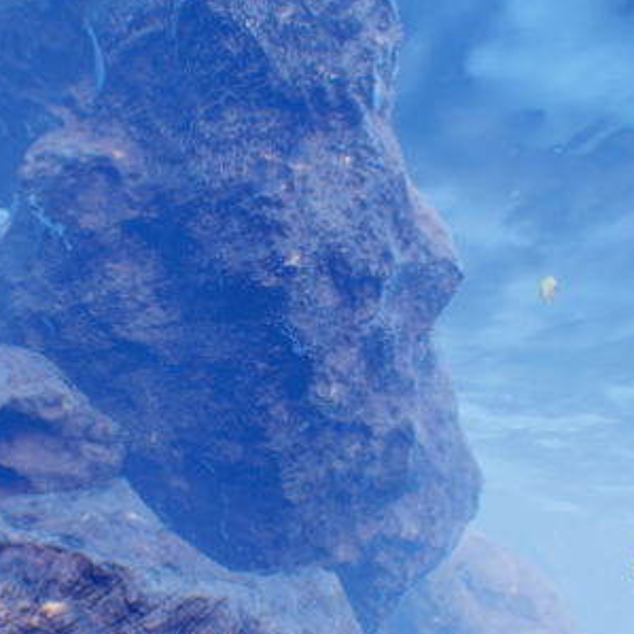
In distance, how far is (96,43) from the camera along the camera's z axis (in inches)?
351

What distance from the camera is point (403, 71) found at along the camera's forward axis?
1306 centimetres

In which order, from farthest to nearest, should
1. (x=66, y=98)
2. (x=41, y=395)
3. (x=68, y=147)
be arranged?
1. (x=66, y=98)
2. (x=68, y=147)
3. (x=41, y=395)

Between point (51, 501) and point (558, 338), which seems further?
point (558, 338)

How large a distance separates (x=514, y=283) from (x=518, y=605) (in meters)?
8.40

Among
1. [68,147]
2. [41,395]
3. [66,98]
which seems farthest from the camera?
[66,98]

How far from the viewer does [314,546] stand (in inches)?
376

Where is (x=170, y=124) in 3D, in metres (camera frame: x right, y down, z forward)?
(-1.95, -2.51, 8.75)

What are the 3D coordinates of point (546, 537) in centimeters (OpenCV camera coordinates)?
(1370, 1365, 4391)

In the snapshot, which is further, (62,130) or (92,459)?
(62,130)

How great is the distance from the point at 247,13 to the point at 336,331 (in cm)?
395

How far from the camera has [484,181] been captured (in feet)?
51.4

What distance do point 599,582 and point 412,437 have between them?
3743cm

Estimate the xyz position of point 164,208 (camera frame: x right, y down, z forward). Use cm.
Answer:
(-203, -141, 873)

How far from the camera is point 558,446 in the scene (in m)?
32.5

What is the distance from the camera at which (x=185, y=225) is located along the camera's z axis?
8577 millimetres

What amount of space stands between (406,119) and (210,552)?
30.3ft

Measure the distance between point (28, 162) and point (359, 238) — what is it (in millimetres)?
4338

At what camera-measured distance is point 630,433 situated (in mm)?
28937

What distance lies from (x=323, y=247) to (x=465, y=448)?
7.46 meters

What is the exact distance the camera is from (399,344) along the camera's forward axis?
994 centimetres

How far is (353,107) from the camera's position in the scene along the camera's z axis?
28.5 ft

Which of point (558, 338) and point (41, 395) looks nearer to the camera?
point (41, 395)
